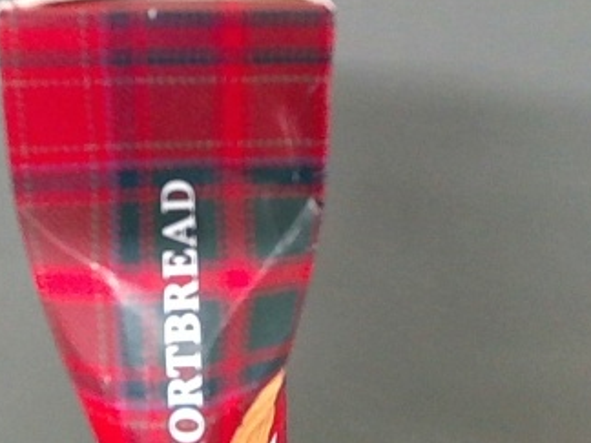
Q: Along the viewing direction, how far away is the box @ (174, 276)?
A: Looks like 8.8 centimeters.
Q: distance from camera to point (207, 412)?
A: Close to 9.3 centimeters.
Q: Quick check: how far is the box @ (174, 276) from point (141, 55)?
A: Roughly 2.7 centimeters.
Q: Work out how far point (141, 55) is from the camera's viewpoint.
A: That's 8.2 centimeters.
Q: Could you estimate how far point (314, 4) is from the camera?
A: Estimated at 8.9 centimeters.
Q: So how far away from us is point (546, 301) in this picture?
A: Looks like 49.7 centimeters.
